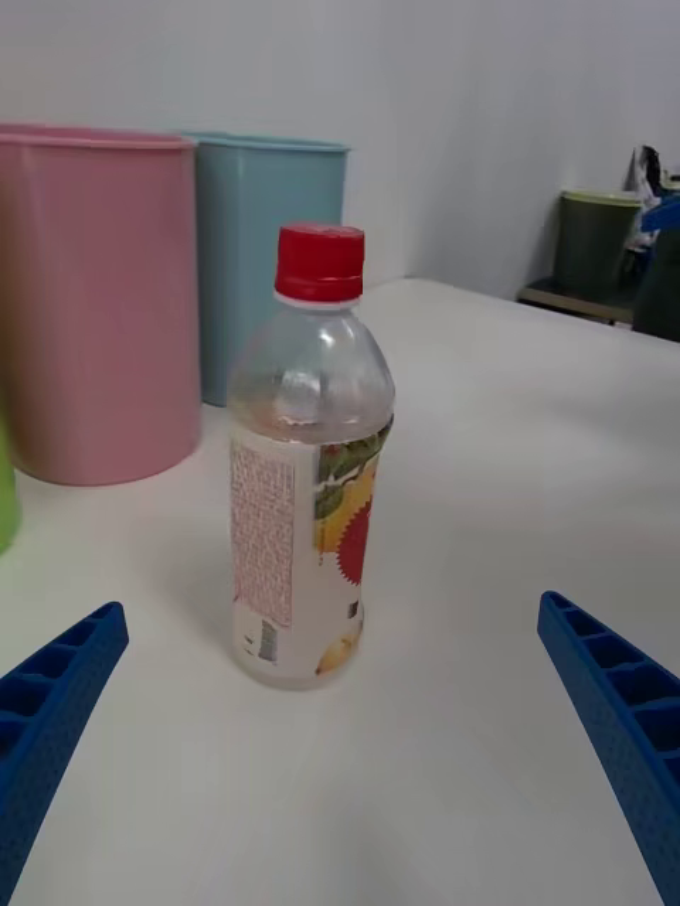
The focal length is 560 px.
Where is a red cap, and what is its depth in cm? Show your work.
Location: (308, 262)
Endpoints: (277, 262), (361, 266)
Size in the image = √((361 - 277)² + (266 - 262)²) = 84 px
Actual size ≈ 2.9 cm
Depth = focal length × actual size / size in the image = 560 × 2.9 / 84 = 19.3 cm
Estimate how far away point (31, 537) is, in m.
0.353
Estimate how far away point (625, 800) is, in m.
0.094
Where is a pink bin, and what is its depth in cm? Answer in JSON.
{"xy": [99, 300], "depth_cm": 33.9}
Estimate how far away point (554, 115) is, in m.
1.252
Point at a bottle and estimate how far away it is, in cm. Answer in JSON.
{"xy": [312, 411], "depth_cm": 19.7}
